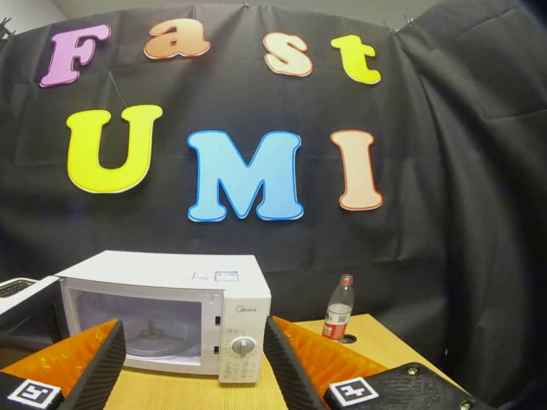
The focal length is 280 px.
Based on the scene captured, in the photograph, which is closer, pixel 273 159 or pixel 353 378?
pixel 353 378

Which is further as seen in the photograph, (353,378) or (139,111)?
(139,111)

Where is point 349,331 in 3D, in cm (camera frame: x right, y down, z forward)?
(24.8, 40.9, 72.1)

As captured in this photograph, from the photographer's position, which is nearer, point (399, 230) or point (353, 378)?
point (353, 378)

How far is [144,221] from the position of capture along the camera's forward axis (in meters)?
0.760

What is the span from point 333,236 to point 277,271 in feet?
0.725

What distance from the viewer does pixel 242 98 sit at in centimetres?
84.8

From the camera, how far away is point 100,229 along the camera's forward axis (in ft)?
2.372

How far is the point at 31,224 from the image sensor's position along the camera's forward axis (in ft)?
2.116

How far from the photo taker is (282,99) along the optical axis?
2.890 ft

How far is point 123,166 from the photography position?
29.26 inches

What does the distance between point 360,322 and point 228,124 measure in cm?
82.1

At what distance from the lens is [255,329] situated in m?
0.446

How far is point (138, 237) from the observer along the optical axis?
0.752 meters

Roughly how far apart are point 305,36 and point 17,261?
1.459m

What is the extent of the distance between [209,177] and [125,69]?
1.779ft

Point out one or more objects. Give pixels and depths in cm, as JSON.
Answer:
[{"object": "microwave", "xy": [190, 297], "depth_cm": 44.9}, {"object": "bottle", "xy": [338, 309], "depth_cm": 64.7}]

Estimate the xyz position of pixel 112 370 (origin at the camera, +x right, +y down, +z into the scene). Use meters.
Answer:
(-0.070, 0.093, 0.094)
